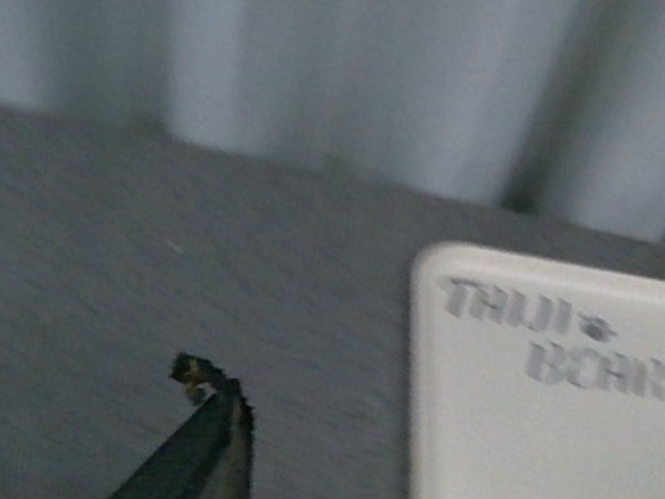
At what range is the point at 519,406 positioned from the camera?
1.298 ft

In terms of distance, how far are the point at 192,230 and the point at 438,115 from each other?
0.16 metres

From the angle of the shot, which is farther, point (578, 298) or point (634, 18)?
point (578, 298)

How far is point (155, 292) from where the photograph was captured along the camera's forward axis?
408 millimetres

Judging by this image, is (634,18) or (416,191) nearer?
(634,18)

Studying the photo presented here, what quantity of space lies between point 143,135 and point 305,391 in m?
0.22

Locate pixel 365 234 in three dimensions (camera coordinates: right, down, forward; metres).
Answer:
(0.021, -0.009, 0.482)

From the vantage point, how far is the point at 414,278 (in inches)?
17.94

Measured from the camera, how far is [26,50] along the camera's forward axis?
48.8 centimetres

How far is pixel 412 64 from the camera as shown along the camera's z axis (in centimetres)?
46.8

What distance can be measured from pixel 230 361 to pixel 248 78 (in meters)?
0.18

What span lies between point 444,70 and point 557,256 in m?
0.14

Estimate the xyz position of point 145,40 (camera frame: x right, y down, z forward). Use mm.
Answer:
(-112, -126, 483)

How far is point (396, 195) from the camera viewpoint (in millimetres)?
520

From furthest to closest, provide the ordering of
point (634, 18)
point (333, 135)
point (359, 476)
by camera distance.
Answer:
1. point (333, 135)
2. point (634, 18)
3. point (359, 476)

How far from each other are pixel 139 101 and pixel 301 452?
266 mm

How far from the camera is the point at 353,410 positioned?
0.37 metres

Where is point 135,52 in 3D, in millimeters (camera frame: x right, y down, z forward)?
(-120, -121, 491)

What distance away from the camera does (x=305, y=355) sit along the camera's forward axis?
39.4 cm

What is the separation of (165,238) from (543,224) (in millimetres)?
251

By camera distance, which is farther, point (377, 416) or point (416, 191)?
point (416, 191)

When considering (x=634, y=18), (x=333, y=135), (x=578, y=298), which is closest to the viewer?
(x=634, y=18)

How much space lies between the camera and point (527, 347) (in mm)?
431
